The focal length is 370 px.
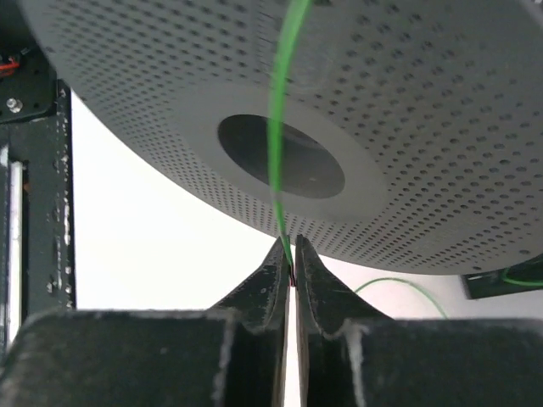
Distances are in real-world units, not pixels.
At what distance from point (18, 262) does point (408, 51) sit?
39.9 centimetres

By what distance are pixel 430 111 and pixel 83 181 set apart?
36.4 cm

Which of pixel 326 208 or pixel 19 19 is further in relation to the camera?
pixel 19 19

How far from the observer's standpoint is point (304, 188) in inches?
5.70

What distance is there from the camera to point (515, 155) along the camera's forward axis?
8.1cm

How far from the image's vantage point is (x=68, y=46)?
126mm

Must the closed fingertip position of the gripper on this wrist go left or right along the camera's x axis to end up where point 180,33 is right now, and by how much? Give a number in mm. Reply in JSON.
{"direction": "left", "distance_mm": 32}

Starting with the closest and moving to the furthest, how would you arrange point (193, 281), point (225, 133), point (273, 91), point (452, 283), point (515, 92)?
point (515, 92)
point (273, 91)
point (225, 133)
point (452, 283)
point (193, 281)

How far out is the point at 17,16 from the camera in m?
0.376

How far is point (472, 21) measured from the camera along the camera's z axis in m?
0.060

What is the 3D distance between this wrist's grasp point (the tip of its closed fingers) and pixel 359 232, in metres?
0.030

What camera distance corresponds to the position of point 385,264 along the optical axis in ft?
0.581

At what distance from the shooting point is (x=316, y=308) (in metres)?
0.080

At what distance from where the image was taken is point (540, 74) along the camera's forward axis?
0.063m

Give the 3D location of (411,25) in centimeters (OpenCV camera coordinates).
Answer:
(2.6, -3.3, 6.5)

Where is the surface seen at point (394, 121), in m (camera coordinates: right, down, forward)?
(0.030, -0.020, 0.089)

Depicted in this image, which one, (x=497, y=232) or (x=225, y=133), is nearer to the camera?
(x=497, y=232)

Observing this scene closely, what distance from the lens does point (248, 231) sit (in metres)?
0.334

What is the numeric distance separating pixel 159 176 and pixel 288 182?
9.53 inches

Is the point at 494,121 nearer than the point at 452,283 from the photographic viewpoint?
Yes

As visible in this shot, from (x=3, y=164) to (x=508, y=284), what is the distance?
46.6 centimetres

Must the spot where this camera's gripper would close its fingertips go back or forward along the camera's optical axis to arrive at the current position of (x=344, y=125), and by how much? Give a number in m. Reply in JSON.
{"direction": "back", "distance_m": 0.051}

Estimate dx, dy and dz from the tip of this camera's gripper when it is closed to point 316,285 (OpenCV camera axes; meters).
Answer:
(0.003, 0.004, -0.055)

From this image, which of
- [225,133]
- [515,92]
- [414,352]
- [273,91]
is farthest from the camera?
[225,133]

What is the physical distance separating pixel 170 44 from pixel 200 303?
10.24 inches

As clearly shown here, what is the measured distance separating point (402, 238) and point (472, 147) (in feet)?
0.207

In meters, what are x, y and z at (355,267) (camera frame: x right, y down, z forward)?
(0.072, 0.055, 0.311)
